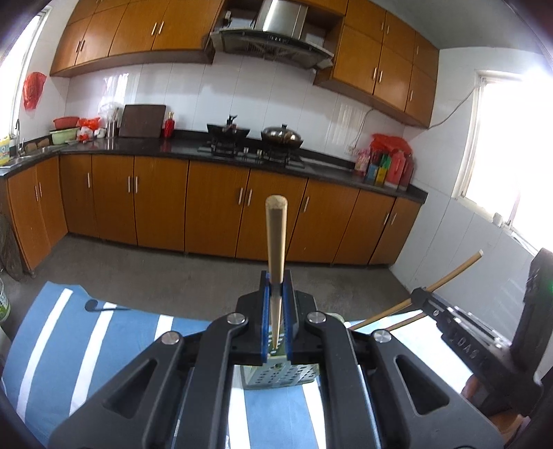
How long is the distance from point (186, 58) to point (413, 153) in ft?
7.506

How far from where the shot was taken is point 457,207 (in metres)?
1.266

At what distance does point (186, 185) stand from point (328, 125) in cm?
135.7

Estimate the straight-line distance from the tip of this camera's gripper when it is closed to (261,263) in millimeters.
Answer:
1577

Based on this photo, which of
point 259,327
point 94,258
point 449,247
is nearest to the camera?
point 259,327

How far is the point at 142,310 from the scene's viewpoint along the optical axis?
0.985 meters

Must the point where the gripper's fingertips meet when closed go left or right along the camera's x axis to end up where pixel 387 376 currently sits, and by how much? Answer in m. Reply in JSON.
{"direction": "right", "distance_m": 0.032}

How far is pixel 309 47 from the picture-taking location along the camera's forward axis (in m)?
1.055

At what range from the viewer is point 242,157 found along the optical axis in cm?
131.4

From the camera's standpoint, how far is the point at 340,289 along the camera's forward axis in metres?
1.581

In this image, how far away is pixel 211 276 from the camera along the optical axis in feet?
4.628

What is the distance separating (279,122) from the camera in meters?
1.702

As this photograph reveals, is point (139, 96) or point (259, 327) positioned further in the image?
point (139, 96)

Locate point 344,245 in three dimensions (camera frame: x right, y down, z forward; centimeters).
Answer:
(56.5, 16.4, 169.7)

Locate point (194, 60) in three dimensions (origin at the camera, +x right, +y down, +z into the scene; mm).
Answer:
(-657, -1334, 1232)

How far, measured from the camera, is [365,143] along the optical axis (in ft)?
6.251

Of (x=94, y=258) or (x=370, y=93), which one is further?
(x=370, y=93)

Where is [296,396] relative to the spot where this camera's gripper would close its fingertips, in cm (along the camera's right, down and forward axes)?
(3.6, 26.2, 14.9)

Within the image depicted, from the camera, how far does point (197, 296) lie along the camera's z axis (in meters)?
1.216

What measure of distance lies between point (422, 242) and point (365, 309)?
854mm

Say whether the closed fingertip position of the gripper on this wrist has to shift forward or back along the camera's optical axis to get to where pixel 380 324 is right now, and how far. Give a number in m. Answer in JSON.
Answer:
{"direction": "forward", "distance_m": 0.343}

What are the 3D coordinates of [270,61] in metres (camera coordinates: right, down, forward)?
(-0.047, -1.409, 1.431)

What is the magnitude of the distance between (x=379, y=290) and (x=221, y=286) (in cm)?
131.6

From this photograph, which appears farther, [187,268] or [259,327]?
[187,268]

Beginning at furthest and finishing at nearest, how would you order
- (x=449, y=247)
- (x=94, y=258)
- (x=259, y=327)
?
1. (x=449, y=247)
2. (x=94, y=258)
3. (x=259, y=327)

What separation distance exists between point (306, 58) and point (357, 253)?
1683 millimetres

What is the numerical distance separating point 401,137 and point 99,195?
2.773 meters
